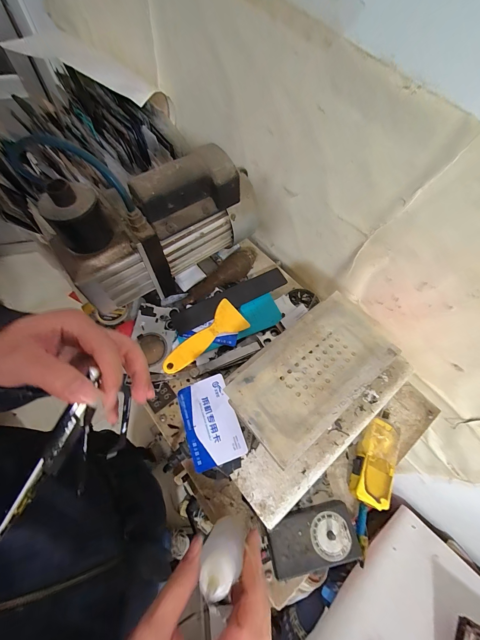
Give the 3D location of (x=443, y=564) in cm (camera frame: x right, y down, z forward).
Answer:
(47.0, 56.6, 63.5)

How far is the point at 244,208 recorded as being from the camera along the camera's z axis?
39.1cm

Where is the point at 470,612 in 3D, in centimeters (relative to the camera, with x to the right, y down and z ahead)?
(48.6, 61.6, 57.9)

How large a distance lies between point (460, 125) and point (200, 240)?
0.294 meters

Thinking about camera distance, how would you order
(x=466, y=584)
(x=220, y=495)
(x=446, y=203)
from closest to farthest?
(x=446, y=203) → (x=220, y=495) → (x=466, y=584)

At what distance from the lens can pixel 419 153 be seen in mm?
290

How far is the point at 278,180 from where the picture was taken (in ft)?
1.544

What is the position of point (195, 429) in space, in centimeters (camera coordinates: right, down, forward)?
(-4.6, 11.2, 28.0)

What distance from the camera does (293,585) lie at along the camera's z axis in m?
0.286

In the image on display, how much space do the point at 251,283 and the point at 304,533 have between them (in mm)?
325

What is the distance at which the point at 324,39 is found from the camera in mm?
300

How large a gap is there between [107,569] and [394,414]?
0.383m

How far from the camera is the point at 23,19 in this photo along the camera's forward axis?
0.588 metres

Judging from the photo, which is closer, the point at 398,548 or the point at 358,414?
the point at 358,414

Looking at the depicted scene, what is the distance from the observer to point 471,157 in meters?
0.252

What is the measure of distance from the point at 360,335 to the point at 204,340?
208 mm

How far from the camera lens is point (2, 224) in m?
1.387

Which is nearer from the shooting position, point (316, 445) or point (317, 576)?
point (316, 445)

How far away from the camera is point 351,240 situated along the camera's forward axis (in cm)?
41.4

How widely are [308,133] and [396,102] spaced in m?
0.125

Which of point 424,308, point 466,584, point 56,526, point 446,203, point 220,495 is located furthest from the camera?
point 466,584

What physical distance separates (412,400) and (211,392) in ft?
0.925

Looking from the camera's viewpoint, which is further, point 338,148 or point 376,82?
point 338,148
